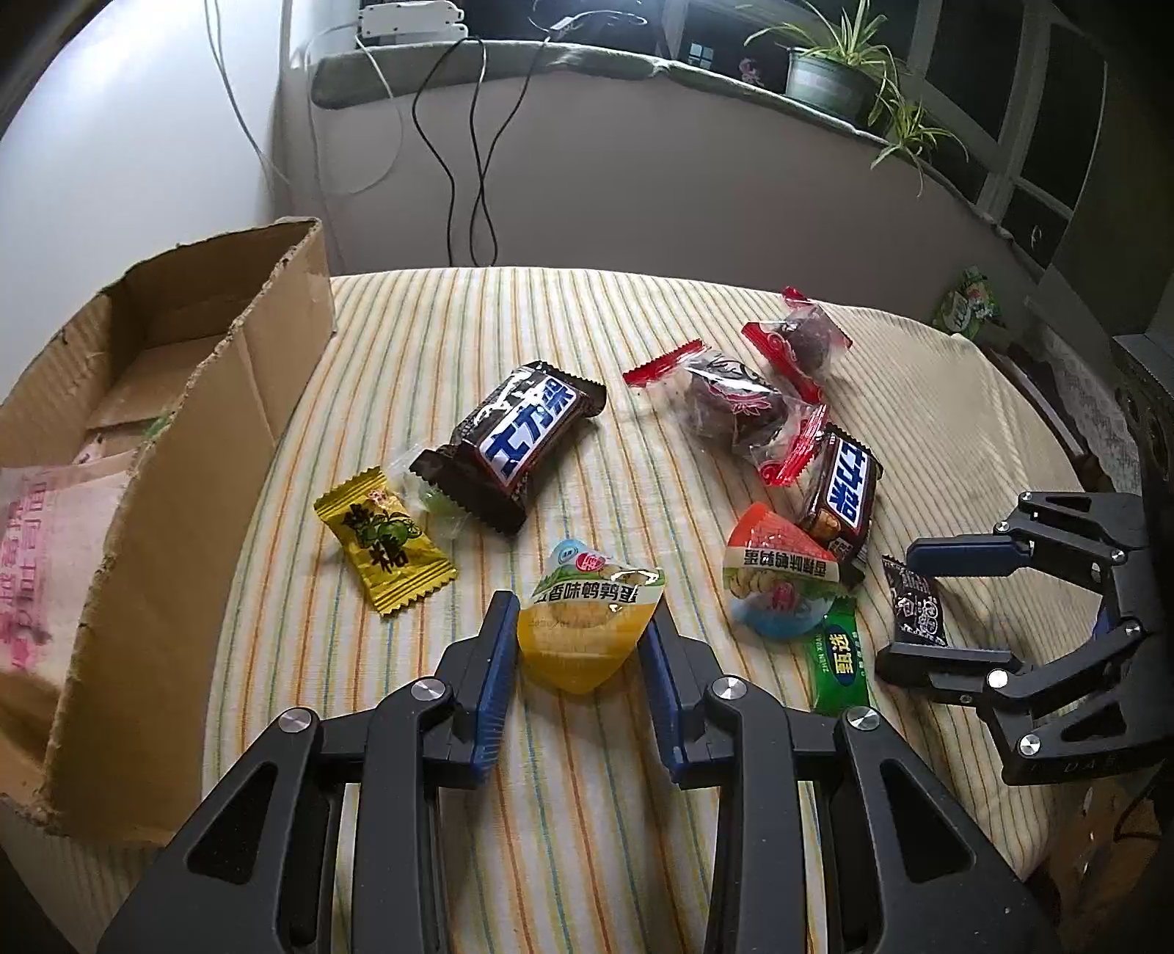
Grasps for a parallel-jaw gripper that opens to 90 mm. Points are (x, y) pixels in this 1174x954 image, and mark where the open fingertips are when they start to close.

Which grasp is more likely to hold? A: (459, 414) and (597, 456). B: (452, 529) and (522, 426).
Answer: A

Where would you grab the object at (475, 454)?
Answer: [[463, 412], [583, 465]]

